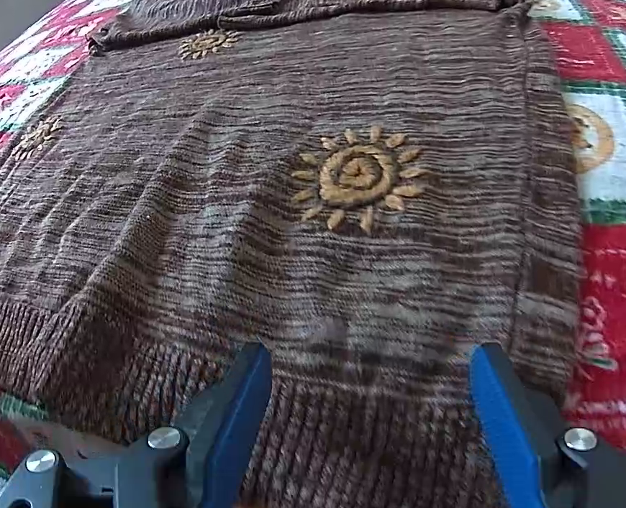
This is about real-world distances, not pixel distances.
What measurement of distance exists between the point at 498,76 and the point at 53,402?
0.24m

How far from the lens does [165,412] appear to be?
0.14m

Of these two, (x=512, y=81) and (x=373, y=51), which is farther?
(x=373, y=51)

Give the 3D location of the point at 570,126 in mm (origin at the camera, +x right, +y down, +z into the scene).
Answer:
(115, -58, 169)

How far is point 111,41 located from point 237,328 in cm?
37.5

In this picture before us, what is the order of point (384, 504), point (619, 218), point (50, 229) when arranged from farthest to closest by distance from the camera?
point (50, 229), point (619, 218), point (384, 504)

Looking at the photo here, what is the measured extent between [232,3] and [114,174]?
225mm

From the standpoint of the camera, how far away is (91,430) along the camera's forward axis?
5.65 inches

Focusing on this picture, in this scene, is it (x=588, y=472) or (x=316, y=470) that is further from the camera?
(x=316, y=470)

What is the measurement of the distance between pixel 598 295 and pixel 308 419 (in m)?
0.10

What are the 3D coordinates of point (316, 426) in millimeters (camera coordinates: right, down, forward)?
(0, 52, 125)

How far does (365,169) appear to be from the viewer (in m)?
0.18

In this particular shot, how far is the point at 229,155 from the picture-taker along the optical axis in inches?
7.98

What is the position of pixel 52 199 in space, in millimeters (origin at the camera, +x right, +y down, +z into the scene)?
(-158, -31, 231)

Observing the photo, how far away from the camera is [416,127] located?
187mm

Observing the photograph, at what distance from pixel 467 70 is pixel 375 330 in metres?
0.15

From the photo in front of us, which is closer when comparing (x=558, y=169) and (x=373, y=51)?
(x=558, y=169)

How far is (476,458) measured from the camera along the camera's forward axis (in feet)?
0.36

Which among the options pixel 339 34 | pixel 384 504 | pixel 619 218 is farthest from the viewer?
pixel 339 34

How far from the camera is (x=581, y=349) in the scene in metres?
0.12

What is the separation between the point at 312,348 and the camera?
0.14 meters

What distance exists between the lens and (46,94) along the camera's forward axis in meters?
0.37

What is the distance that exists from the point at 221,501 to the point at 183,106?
0.24 meters
